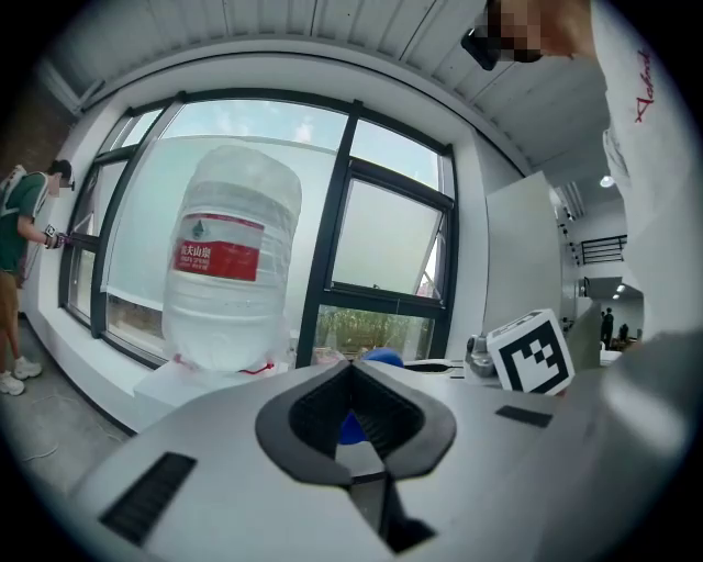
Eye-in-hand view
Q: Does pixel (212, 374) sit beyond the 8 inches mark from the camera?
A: yep
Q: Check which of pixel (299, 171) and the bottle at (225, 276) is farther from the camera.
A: pixel (299, 171)
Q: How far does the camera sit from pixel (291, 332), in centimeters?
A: around 89.0 centimeters
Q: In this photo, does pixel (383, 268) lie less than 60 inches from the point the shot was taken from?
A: yep
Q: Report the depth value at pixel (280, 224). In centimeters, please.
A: around 29.0 centimeters
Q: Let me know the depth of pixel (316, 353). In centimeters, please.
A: around 101.4 centimeters
